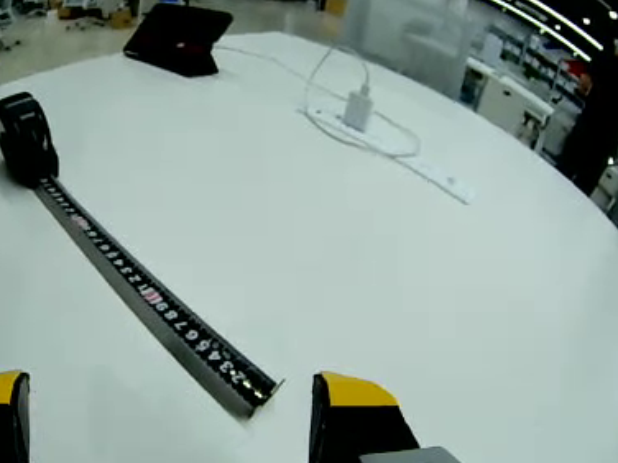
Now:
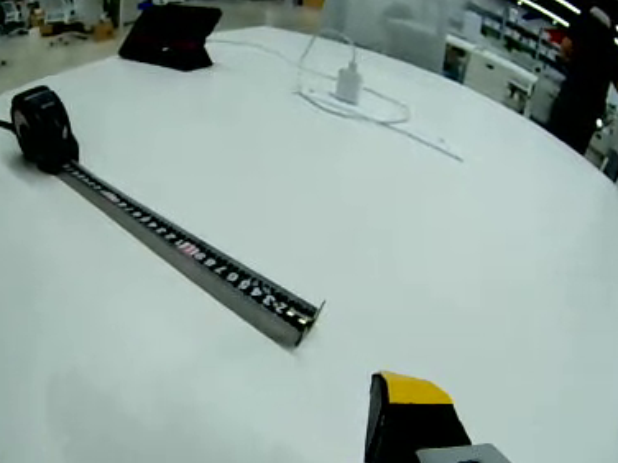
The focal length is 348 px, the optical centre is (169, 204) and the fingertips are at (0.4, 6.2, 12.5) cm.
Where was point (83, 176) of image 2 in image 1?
[58, 194]
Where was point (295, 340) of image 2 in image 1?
[247, 413]
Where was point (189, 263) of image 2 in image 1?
[150, 312]
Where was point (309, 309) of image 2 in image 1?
[268, 383]
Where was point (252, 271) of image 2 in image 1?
[213, 332]
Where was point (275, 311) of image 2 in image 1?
[231, 380]
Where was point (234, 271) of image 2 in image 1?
[194, 329]
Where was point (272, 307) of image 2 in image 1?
[228, 376]
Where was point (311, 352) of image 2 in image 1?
[264, 426]
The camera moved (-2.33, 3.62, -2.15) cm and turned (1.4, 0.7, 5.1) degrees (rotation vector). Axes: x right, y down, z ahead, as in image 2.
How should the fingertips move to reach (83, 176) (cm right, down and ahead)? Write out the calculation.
Match in image 1: (58, 194)
Lens distortion: small
Without the rotation = (58, 194) rotated by (-1.4, -0.7, -5.1) degrees = (53, 213)
Parallax in y = 213 - 176 = 37 px
Pixels from centre = 213 - 204 = 9 px
Depth = (focal length × move down - pixels from centre × move ahead) / parallax = (348 × 3.62 - 9 × (-2.15)) / 37 = (1259.76 - (-19.35)) / 37 = 1279.11 / 37 = 34.6 cm
Right of the camera ≈ -8.8 cm
Down from the camera ≈ -2.9 cm
Offset = (right, down, depth) - fingertips = (-8.8, -2.9, 34.6) - (0.4, 6.2, 12.5) = (-9.2, -9.1, 22.1) cm
If I closed now, would that point be between the fingertips? no
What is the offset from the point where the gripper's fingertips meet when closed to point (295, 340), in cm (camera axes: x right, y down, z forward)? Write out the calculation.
Match in image 1: (247, 413)
Lens distortion: too large to triangulate
Estimated depth ≈ 19.5 cm
Right of the camera ≈ 7.8 cm
Down from the camera ≈ 8.4 cm
Offset = (right, down, depth) - fingertips = (7.8, 8.4, 19.5) - (0.4, 6.2, 12.5) = (7.4, 2.2, 7.0) cm
If I closed now, would that point be between the fingertips? no
